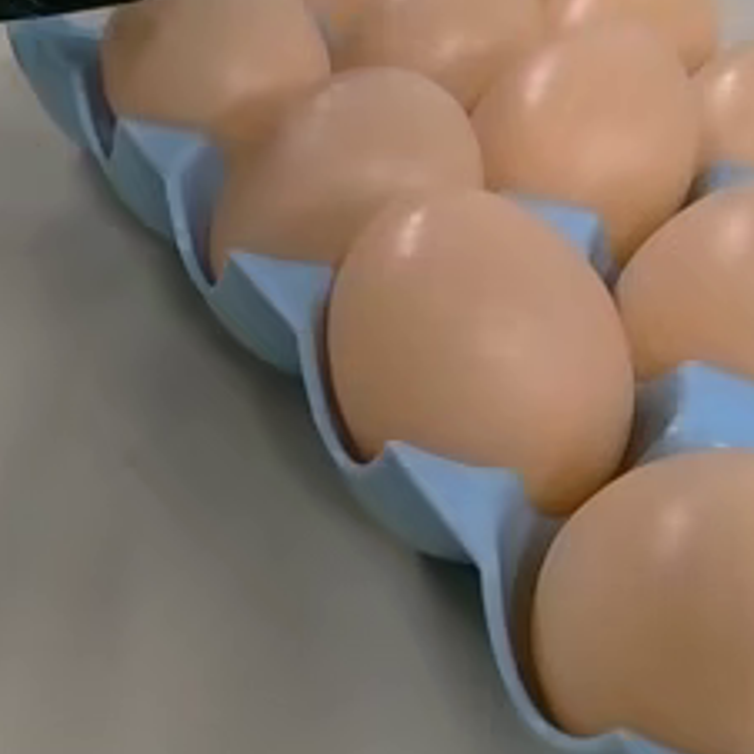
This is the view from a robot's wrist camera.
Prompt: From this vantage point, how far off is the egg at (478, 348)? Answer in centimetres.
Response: Approx. 17.8 centimetres

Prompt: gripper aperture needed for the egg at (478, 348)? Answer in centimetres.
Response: Approx. 4.5 centimetres

